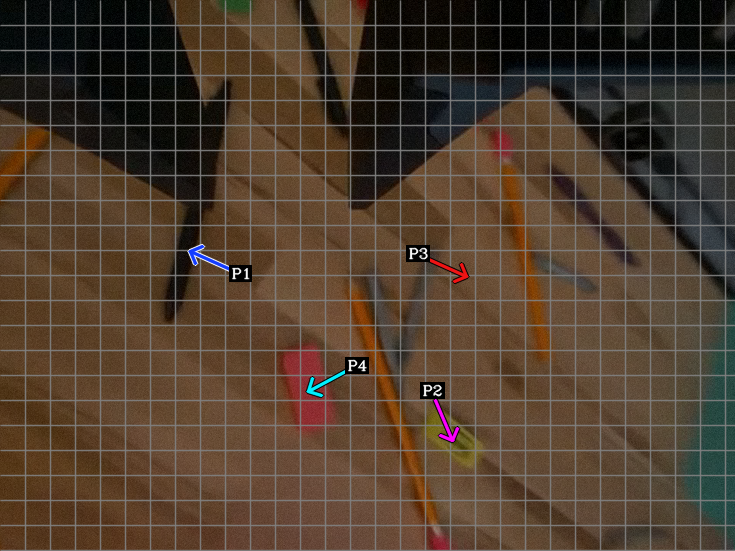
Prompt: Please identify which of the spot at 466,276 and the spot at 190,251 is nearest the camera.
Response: spot at 190,251

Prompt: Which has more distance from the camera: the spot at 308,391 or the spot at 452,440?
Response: spot at 452,440

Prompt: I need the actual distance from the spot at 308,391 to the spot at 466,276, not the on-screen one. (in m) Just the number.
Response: 0.154

